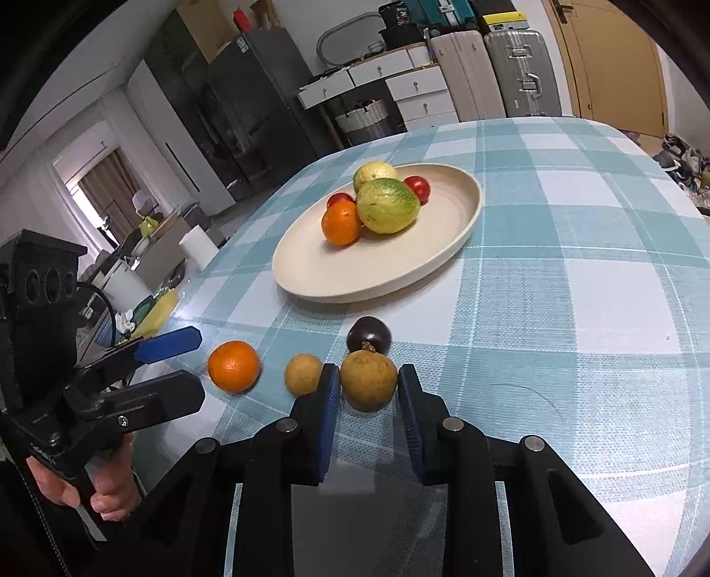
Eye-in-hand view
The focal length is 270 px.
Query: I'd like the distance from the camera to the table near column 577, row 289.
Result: approximately 0.137 meters
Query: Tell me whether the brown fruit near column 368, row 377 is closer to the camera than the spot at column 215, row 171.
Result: yes
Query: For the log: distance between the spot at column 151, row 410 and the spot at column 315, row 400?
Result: approximately 0.071 meters
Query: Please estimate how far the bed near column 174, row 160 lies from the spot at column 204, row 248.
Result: No bed in view, so I can't say.
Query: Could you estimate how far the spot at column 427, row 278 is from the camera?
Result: approximately 0.196 meters
